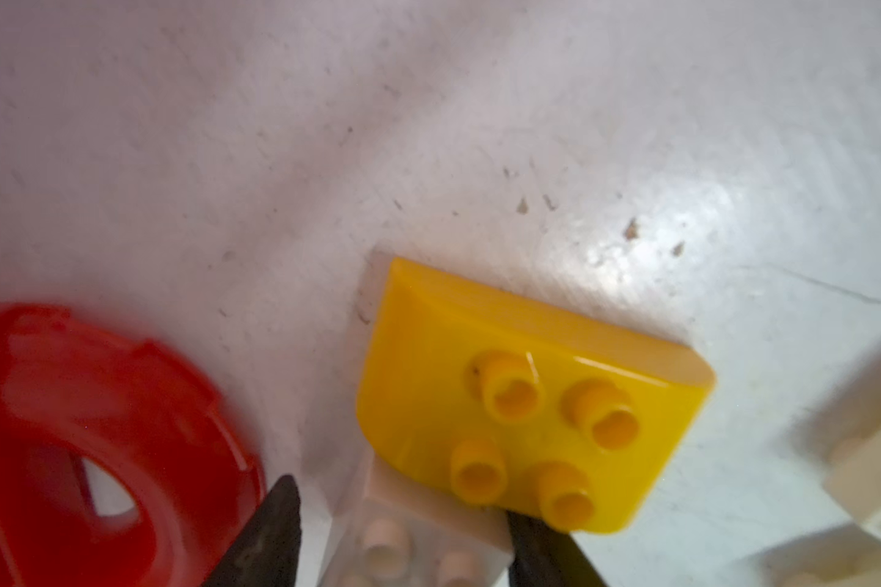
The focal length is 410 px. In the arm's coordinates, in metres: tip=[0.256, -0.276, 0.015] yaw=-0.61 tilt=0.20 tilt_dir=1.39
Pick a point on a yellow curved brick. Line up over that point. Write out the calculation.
Yellow curved brick: at (522, 399)
Where the gripper would land: (394, 502)
Offset right in the picture: about 0.022 m
Offset up in the picture: about 0.038 m
Picture right, in the arm's axes = (cos(yaw), sin(yaw)) = (cos(-0.61), sin(-0.61)) = (0.820, -0.573)
Picture up, in the arm's axes = (-sin(yaw), cos(yaw)) = (0.573, 0.820)
Move = offset right * picture right + offset up * picture up = 0.022 * (0.820, -0.573) + 0.038 * (0.573, 0.820) = (0.040, 0.019) m
Target = tip + move = (0.256, -0.276) + (0.040, 0.019) = (0.296, -0.257) m
Distance to move = sqrt(0.040^2 + 0.019^2) = 0.044 m
Lined up to begin with (within 0.02 m)? 0.044 >= 0.02, so no
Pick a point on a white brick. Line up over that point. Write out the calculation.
White brick: at (410, 572)
Where the gripper would land: (394, 502)
Offset right in the picture: about 0.004 m
Offset up in the picture: about 0.005 m (measured in the arm's xy plane; from this camera angle, the point appears below the landing spot)
Picture right, in the arm's axes = (cos(yaw), sin(yaw)) = (cos(-0.61), sin(-0.61)) = (0.820, -0.573)
Picture up, in the arm's axes = (-sin(yaw), cos(yaw)) = (0.573, 0.820)
Move = offset right * picture right + offset up * picture up = 0.004 * (0.820, -0.573) + 0.005 * (0.573, 0.820) = (0.006, 0.002) m
Target = tip + move = (0.256, -0.276) + (0.006, 0.002) = (0.262, -0.274) m
Distance to move = sqrt(0.006^2 + 0.002^2) = 0.006 m
Lined up to begin with (within 0.02 m)? 0.006 < 0.02, so yes
